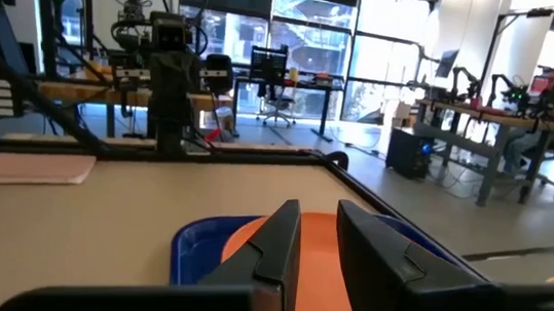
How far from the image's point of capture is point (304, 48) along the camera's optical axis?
5.03 m

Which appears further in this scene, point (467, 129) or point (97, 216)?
point (467, 129)

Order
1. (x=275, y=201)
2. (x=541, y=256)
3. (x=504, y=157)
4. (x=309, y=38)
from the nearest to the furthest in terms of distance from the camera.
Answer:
(x=275, y=201)
(x=541, y=256)
(x=504, y=157)
(x=309, y=38)

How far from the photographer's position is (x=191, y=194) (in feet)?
2.04

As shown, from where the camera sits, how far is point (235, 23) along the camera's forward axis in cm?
474.0

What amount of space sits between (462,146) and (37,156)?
3583 millimetres

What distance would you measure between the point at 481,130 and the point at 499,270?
6.270 ft

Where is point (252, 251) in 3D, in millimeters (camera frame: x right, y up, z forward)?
(-5, -21, 71)

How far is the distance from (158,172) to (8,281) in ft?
1.18

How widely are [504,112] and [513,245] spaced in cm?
131.4

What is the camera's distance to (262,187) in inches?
27.28

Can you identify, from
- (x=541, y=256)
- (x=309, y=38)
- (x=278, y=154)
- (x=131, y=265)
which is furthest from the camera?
(x=309, y=38)

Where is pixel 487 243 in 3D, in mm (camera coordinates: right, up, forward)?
(1559, -653, 2348)

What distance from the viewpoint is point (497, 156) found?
3.05 meters

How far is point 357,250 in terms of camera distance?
0.08m

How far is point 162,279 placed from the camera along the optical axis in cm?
38.9

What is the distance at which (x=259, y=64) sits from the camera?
4534 millimetres

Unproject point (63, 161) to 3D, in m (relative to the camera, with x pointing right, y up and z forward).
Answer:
(-0.425, -0.013, 0.684)

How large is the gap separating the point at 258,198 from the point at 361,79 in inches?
194.48

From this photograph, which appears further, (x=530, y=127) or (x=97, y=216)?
(x=530, y=127)

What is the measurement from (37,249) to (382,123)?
5.42 meters

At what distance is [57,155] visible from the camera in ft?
2.36

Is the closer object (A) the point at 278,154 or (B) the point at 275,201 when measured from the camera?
(B) the point at 275,201
